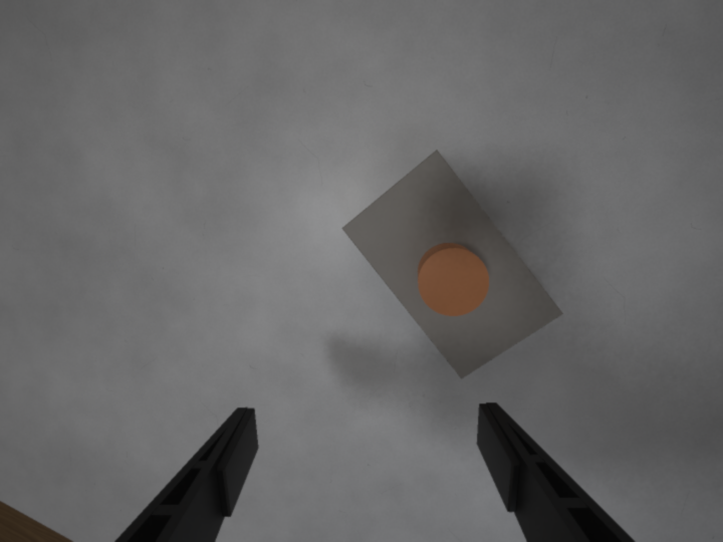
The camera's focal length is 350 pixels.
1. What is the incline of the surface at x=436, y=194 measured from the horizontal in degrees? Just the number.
0
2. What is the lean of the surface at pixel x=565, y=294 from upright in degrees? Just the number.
90
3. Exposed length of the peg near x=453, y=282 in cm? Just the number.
2
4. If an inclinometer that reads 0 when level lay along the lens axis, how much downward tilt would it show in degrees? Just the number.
77
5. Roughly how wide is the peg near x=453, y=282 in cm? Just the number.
3
